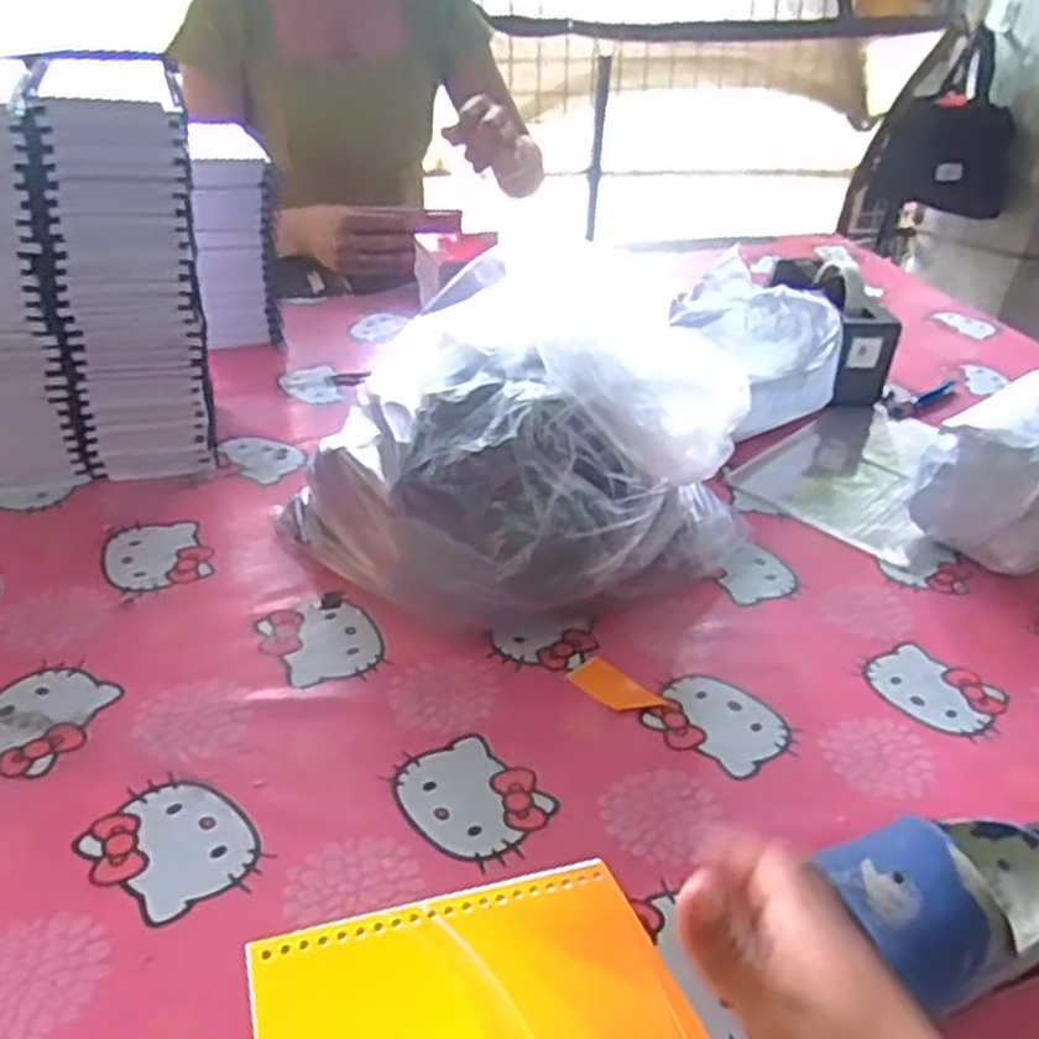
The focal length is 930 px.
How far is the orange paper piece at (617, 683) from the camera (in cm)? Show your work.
Edges: (567, 675), (667, 704)
True span ≈ 6.6 cm
Apparent span = √((667 - 567)² + (704 - 675)²) = 104 px
Distance = focal length × true span / apparent span = 930 × 6.6 / 104 = 59.0 cm
